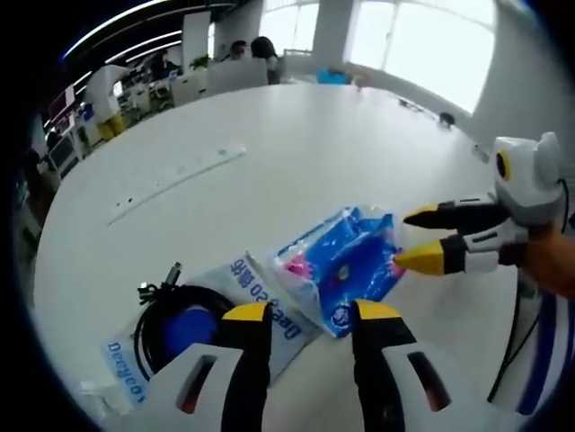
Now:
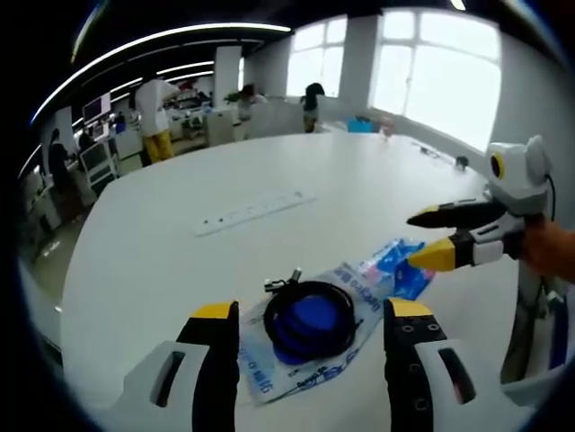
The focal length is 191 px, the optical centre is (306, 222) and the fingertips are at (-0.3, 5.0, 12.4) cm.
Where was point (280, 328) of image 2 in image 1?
[148, 348]
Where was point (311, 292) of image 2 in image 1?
[196, 301]
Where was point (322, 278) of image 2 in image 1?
[210, 279]
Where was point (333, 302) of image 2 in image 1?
[215, 317]
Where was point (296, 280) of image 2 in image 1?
[173, 283]
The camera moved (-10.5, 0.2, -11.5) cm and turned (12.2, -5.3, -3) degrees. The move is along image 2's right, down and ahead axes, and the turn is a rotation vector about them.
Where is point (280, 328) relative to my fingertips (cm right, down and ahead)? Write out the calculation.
Same point in image 1: (148, 348)
Lens distortion: too large to triangulate
Depth by eye ≈ 19.9 cm
Right of the camera ≈ -3.0 cm
Down from the camera ≈ 12.6 cm
From the fingertips = (right, down, depth) - fingertips = (-3.0, 12.6, 19.9) - (-0.3, 5.0, 12.4) = (-2.7, 7.6, 7.5) cm
Between the fingers? no
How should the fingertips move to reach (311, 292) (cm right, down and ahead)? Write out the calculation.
Same point in image 1: (196, 301)
Lens distortion: too large to triangulate
Depth by eye ≈ 24.9 cm
Right of the camera ≈ 0.7 cm
Down from the camera ≈ 9.7 cm
From the fingertips = (right, down, depth) - fingertips = (0.7, 9.7, 24.9) - (-0.3, 5.0, 12.4) = (1.0, 4.7, 12.5) cm
Between the fingers? no
